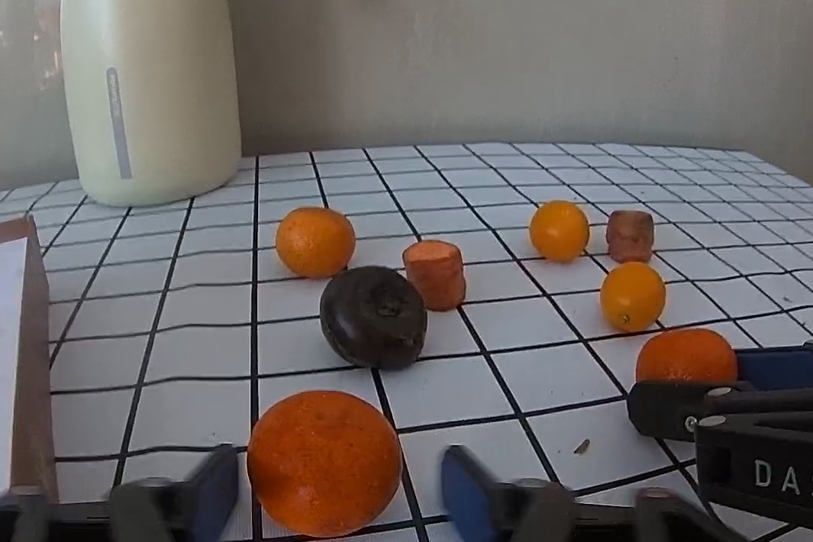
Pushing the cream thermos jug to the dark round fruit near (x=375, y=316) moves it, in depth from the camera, closer
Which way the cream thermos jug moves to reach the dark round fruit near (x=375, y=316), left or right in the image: right.
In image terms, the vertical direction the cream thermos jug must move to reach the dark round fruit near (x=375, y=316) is down.
